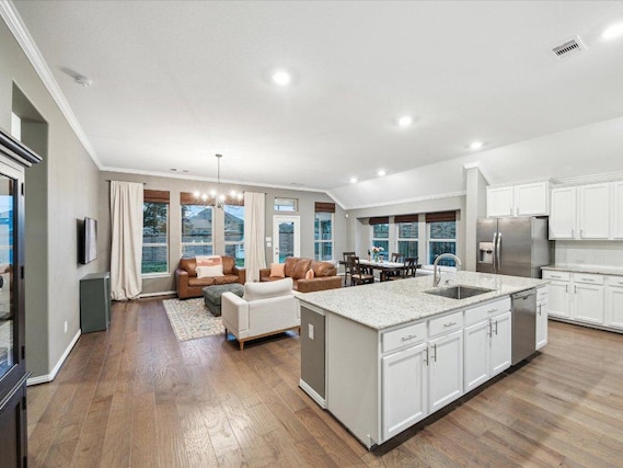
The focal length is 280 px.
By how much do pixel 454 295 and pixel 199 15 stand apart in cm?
346

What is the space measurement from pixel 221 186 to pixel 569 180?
24.0 feet

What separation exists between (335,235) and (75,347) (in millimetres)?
7338

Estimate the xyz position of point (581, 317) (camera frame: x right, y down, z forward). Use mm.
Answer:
(4201, 1295, 4306)

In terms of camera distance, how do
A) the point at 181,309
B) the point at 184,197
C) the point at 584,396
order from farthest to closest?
the point at 184,197, the point at 181,309, the point at 584,396

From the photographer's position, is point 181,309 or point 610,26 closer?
point 610,26

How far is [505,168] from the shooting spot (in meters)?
5.05

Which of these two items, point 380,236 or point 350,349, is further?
point 380,236

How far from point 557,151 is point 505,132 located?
3.64ft

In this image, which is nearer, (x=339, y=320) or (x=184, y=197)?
(x=339, y=320)

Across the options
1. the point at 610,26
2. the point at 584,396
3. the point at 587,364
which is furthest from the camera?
the point at 587,364

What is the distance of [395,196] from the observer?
790 centimetres

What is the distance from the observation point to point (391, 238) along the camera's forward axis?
8595 mm

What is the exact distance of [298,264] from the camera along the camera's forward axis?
662 centimetres

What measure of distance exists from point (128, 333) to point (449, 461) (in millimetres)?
4249

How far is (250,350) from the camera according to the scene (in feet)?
11.6

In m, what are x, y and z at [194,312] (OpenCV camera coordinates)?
(-2.19, 1.47, 5.11)

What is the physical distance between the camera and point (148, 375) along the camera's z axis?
9.42ft

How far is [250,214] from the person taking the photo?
7653mm

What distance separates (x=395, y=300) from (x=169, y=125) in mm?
3543

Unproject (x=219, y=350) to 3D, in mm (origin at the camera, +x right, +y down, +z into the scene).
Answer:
(-1185, 1492, 3527)

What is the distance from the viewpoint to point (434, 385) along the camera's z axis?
83.6 inches

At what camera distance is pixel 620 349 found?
3.50 m
